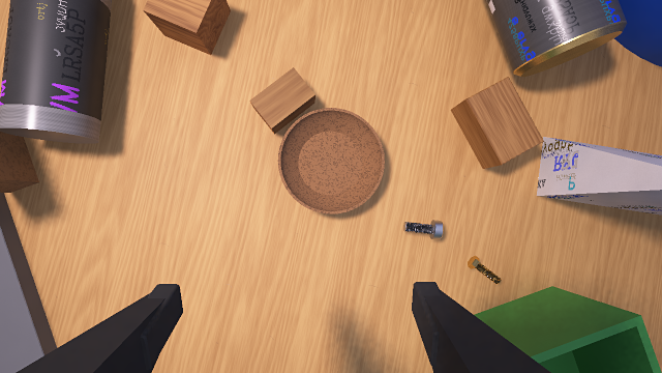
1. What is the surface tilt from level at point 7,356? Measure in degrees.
0
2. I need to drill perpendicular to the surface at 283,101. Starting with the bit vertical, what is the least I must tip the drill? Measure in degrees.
0
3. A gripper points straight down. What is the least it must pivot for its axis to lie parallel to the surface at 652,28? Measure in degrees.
10
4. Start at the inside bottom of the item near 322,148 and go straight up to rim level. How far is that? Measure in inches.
0.6
